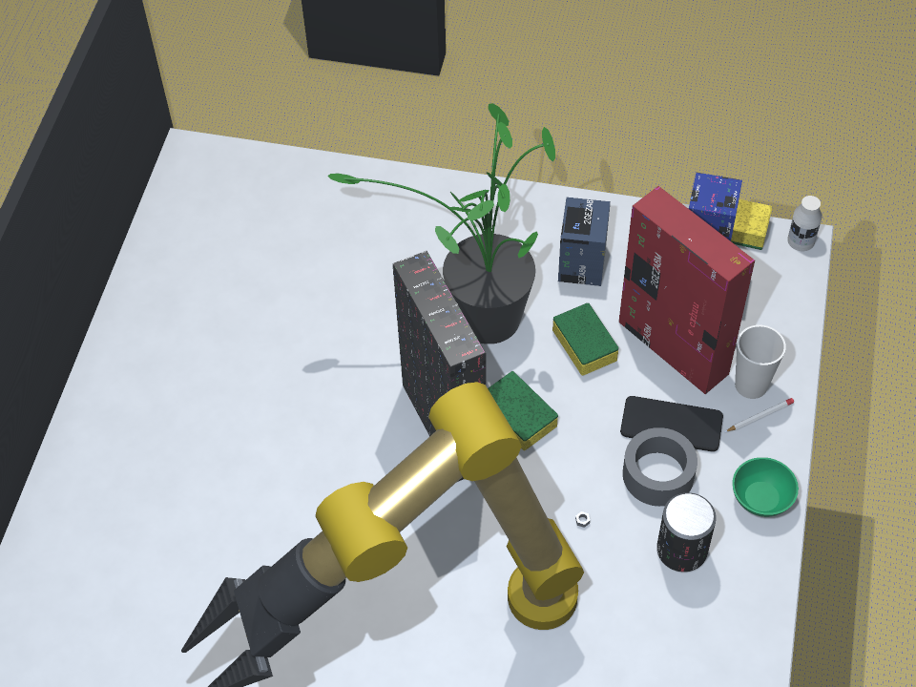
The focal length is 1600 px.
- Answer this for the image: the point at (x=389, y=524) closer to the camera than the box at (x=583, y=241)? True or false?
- True
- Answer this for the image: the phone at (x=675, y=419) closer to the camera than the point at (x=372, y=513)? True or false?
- False
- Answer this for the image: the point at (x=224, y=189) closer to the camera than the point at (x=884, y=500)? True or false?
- True
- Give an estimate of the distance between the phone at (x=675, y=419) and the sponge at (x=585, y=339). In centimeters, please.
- Around 19 centimeters
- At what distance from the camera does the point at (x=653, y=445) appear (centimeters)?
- Around 239 centimeters
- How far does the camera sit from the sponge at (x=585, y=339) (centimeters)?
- Around 249 centimeters
